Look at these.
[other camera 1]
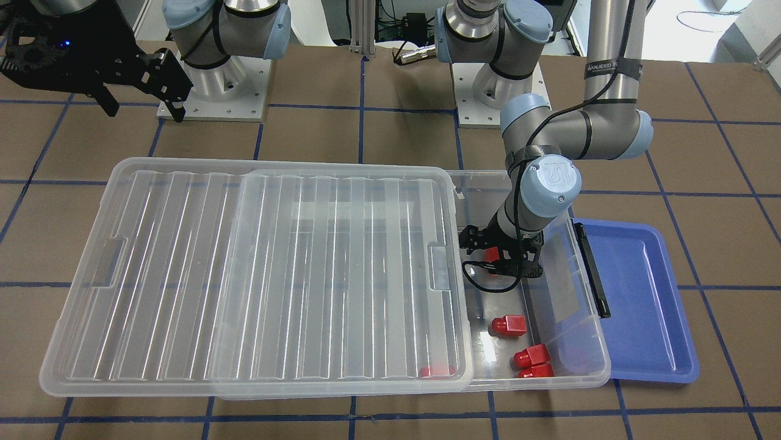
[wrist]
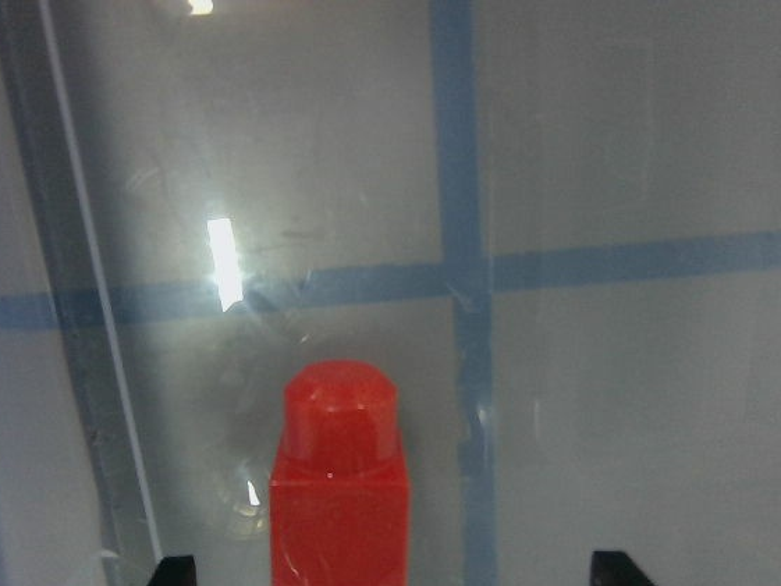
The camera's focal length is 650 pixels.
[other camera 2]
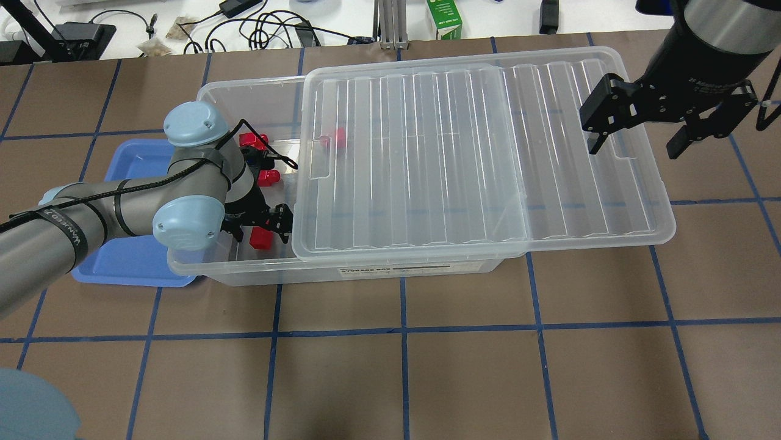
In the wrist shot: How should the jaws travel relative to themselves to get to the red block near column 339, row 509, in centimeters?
Left: 1.2 cm, up: 2.2 cm, back: 1.8 cm
